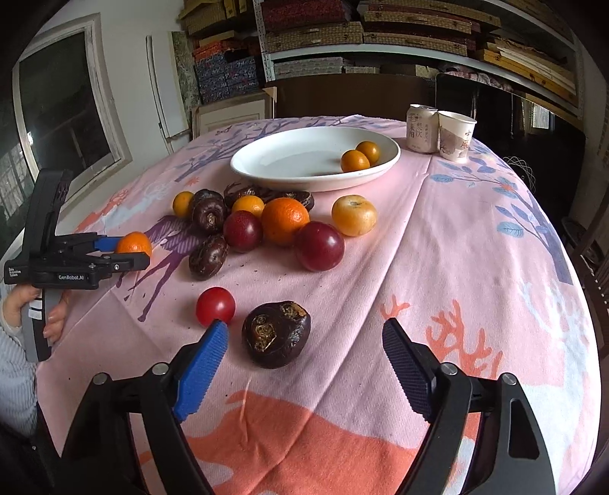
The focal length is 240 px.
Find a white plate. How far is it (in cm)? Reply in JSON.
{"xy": [297, 158], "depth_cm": 36.8}
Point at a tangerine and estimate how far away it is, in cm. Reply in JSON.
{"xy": [284, 215], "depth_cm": 19.5}
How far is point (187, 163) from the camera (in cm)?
46.5
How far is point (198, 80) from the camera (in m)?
1.192
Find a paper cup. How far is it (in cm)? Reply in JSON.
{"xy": [455, 126], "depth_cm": 28.3}
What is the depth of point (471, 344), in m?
0.123
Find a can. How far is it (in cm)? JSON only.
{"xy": [421, 117], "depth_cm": 32.1}
